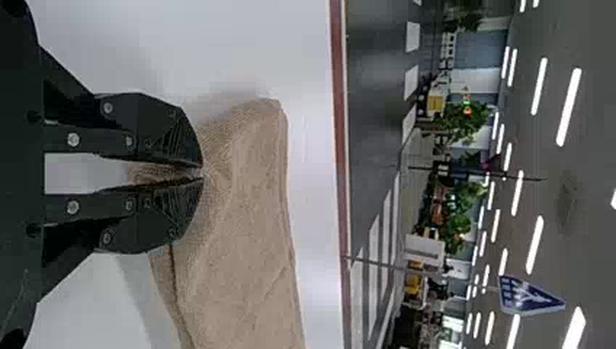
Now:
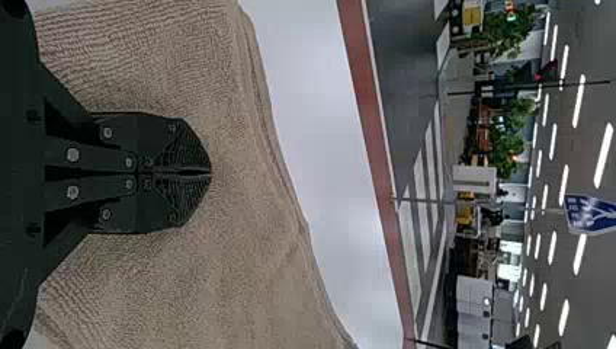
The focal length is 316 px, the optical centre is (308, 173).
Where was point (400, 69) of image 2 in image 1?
[369, 138]
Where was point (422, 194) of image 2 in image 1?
[374, 256]
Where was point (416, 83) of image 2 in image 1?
[381, 153]
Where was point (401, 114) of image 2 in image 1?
[365, 178]
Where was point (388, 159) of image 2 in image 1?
[348, 218]
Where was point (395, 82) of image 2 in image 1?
[363, 148]
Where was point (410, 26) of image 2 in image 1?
[382, 103]
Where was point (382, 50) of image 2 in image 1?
[355, 119]
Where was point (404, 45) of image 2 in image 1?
[375, 118]
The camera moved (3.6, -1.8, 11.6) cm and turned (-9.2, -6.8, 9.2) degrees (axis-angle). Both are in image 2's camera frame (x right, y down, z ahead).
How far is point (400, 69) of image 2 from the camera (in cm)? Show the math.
In image 1: (369, 138)
Lens distortion: small
Without the rotation = (369, 138) rotated by (9.2, 6.8, -9.2) degrees = (401, 70)
Shift in x = 401 - 400 = 1 px, too small to triangulate
Depth: about 328.0 cm
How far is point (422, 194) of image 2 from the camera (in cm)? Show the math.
In image 1: (374, 256)
Lens distortion: small
Without the rotation = (374, 256) rotated by (9.2, 6.8, -9.2) degrees = (421, 191)
Shift in y = 191 - 194 = -3 px, too small to triangulate
Depth: about 431.6 cm
